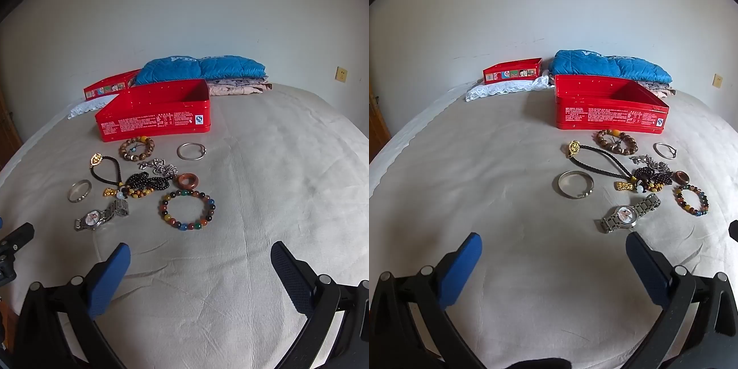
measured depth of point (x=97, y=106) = 58.8 centimetres
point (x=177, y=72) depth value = 52.8 centimetres
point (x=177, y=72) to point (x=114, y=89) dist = 28.8 centimetres
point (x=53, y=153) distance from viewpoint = 38.9 centimetres
